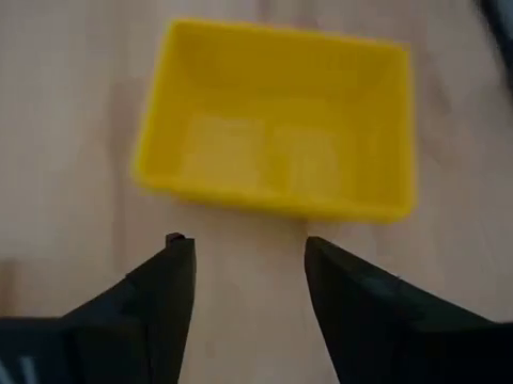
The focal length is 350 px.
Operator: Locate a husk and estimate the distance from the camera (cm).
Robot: This photo doesn't show any husk.
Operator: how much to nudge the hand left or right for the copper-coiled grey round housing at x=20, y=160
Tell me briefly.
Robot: No copper-coiled grey round housing in view, so I can't say.
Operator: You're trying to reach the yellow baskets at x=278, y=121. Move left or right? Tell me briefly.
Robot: Going by the photo, right.
